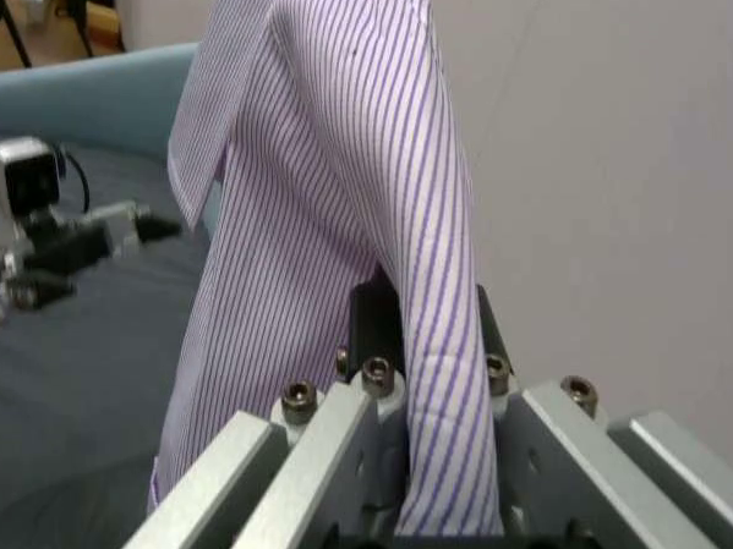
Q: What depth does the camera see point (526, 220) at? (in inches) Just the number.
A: 24.0
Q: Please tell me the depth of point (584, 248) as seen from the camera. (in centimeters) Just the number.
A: 54.9
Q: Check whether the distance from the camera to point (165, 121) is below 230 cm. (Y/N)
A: Y
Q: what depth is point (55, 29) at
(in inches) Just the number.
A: 93.5
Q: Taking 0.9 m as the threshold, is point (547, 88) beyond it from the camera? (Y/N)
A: N
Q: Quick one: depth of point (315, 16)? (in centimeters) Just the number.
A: 12.9
